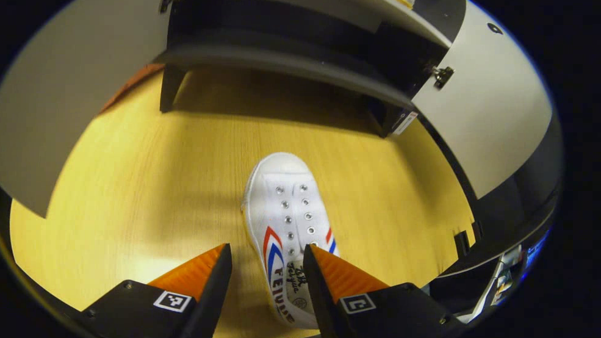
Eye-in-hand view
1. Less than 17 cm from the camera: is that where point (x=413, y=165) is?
No
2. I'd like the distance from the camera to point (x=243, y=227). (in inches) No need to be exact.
Roughly 8 in from the viewpoint.
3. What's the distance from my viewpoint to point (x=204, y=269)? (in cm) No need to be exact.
That's 10 cm.
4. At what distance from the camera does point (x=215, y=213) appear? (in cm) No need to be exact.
It's roughly 19 cm from the lens.
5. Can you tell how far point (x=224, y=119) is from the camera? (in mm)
291 mm.
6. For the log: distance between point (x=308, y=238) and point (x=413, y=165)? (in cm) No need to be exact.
Close to 36 cm.
